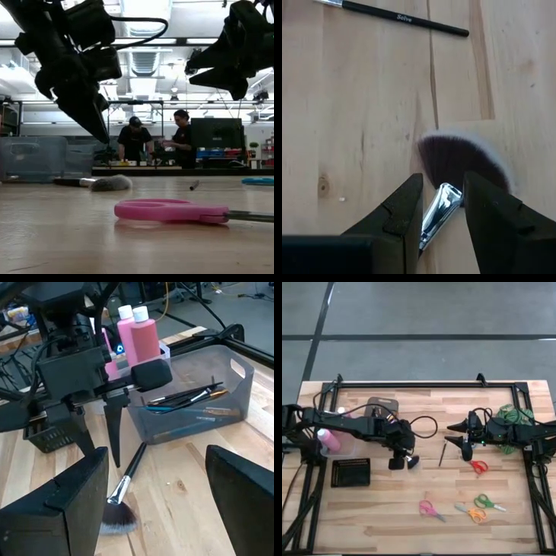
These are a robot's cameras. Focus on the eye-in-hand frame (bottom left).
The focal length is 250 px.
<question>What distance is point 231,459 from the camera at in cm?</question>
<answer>9.2 cm</answer>
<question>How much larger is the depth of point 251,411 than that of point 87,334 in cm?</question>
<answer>14.7 cm</answer>
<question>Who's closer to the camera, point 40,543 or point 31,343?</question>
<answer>Point 40,543</answer>
